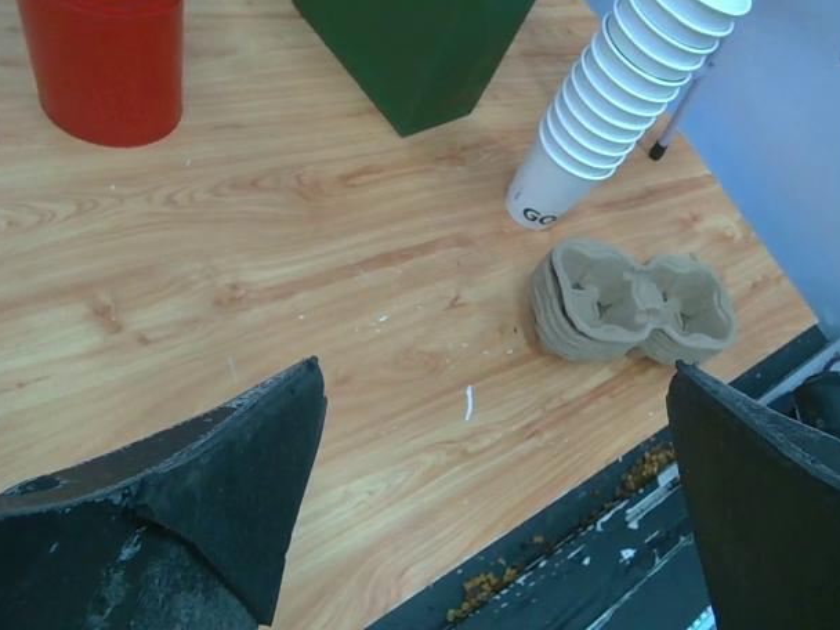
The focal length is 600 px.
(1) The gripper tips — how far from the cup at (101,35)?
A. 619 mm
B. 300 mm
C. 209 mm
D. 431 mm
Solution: D
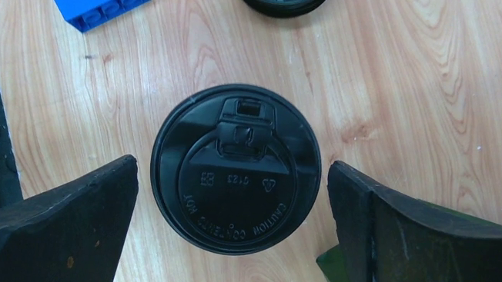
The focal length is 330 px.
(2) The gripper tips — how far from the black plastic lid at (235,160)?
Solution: 13 mm
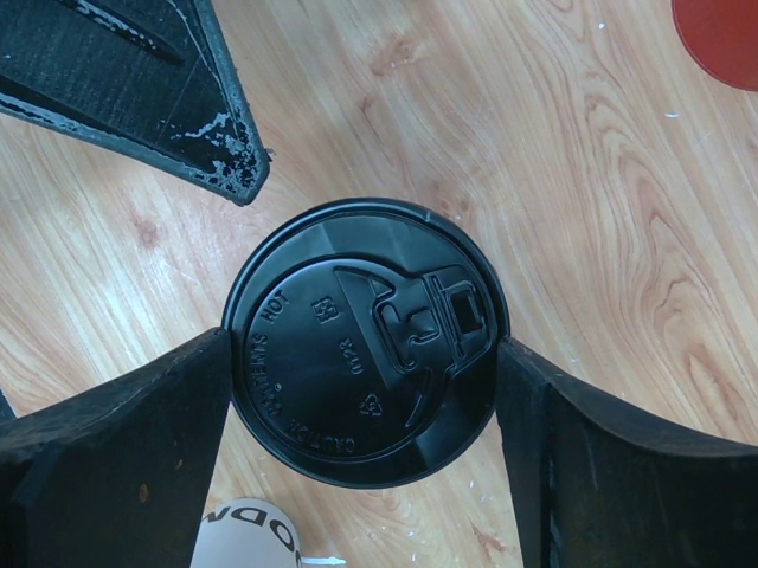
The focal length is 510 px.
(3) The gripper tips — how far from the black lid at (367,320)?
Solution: 11 mm
